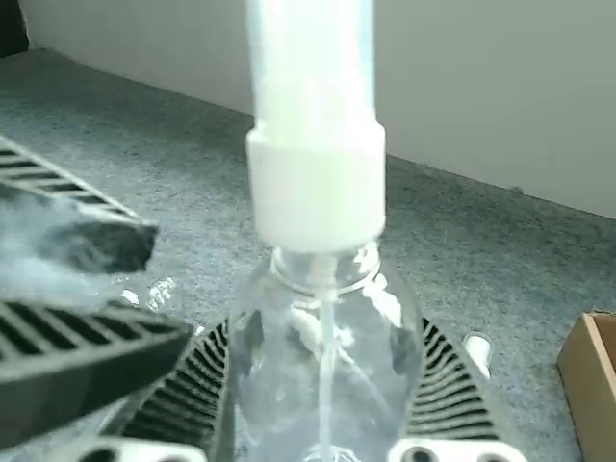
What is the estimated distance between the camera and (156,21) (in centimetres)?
51.8

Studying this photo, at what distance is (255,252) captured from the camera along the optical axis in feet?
1.05

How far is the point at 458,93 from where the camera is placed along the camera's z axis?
414 millimetres

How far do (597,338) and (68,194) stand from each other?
9.73 inches

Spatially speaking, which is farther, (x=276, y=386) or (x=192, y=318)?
(x=192, y=318)

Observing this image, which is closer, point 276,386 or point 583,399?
point 276,386

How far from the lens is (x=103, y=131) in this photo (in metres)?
0.46

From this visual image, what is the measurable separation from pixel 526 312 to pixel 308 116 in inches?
11.21

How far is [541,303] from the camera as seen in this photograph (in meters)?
0.30

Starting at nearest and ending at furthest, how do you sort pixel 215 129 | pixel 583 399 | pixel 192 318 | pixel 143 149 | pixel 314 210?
pixel 314 210 → pixel 583 399 → pixel 192 318 → pixel 143 149 → pixel 215 129

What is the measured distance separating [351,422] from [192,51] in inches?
20.82

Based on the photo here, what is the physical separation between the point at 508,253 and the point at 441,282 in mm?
75

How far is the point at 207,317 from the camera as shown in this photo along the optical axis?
26.6cm

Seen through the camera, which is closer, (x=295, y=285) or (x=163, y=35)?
(x=295, y=285)

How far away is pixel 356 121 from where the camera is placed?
62 mm

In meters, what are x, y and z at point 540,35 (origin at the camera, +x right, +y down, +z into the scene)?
(0.185, -0.164, 0.363)

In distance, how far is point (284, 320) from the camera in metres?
0.08

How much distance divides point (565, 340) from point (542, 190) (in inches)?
8.50

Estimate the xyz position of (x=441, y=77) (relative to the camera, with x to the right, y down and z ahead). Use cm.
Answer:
(11.6, -14.6, 41.3)

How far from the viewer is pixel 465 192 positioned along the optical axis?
1.371ft

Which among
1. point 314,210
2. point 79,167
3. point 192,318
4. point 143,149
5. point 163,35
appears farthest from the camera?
point 163,35

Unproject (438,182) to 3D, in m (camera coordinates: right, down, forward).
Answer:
(0.119, -0.049, 0.431)

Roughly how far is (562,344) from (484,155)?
0.21 meters
